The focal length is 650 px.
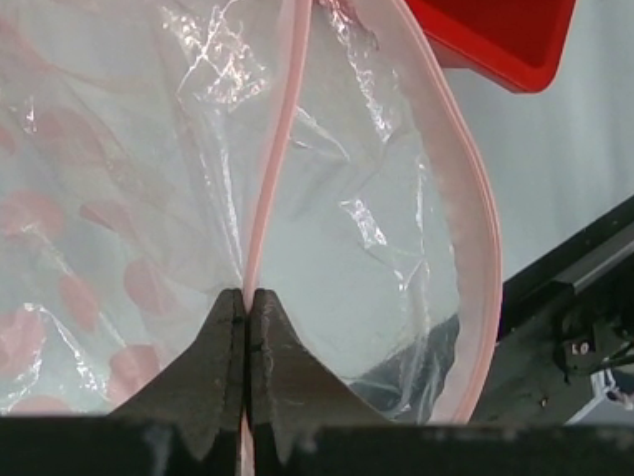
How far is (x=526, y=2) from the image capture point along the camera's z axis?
384 millimetres

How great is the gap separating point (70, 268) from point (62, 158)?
0.053 m

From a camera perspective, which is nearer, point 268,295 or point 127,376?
point 268,295

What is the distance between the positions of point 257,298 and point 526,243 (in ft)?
1.401

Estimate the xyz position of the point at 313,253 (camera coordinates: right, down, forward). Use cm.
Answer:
(-0.3, 1.0, 39.9)

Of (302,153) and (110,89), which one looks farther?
(302,153)

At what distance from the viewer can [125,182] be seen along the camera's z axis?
1.027 feet

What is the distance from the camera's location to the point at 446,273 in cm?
45.8

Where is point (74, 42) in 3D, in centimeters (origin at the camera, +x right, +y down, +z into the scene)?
(-11.3, -9.1, 29.1)

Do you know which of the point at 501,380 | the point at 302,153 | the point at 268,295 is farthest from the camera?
the point at 501,380

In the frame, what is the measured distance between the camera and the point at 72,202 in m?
0.299

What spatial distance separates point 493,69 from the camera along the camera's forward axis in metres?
0.349

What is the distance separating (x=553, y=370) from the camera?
567mm

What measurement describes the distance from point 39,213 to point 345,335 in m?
0.213

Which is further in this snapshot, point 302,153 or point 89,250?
point 302,153

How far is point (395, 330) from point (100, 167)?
23.3 cm

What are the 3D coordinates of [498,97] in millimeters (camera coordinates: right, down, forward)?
(128, -100, 473)

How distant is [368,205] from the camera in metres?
0.411

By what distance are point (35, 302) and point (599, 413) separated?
1.738ft

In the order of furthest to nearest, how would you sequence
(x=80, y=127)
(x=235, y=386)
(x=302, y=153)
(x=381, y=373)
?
1. (x=381, y=373)
2. (x=302, y=153)
3. (x=80, y=127)
4. (x=235, y=386)

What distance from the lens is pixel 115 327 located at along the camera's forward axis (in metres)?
0.322

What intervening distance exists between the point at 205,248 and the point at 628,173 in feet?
1.398

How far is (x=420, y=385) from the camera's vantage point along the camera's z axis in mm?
468
